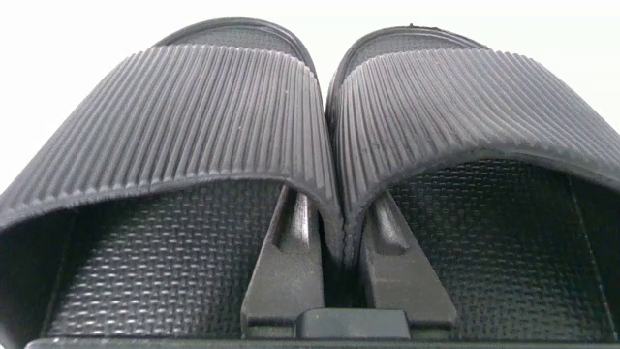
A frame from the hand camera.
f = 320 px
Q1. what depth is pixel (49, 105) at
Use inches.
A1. 9.7 inches

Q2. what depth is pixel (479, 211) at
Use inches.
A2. 4.3 inches

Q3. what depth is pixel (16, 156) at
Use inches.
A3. 8.5 inches

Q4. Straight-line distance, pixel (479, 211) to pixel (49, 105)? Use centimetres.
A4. 30.3 centimetres

